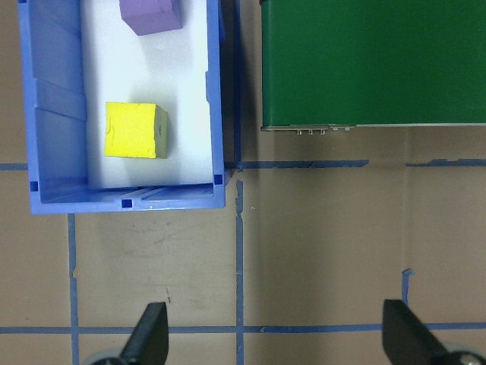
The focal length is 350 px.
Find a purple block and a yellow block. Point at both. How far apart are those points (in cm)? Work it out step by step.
Purple block: pixel (149, 14), depth ≈ 40.5 cm
Yellow block: pixel (134, 129), depth ≈ 40.4 cm
Difference across the image ≈ 13.4 cm
Depth difference = 40.5 - 40.4 = 0.1 cm
Straight-line distance = √(difference across the image² + depth difference²) = √(13.4² + 0.1²) = 13.4 cm
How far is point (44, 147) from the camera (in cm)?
37.6
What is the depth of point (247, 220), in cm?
50.5
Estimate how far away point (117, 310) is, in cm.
51.5
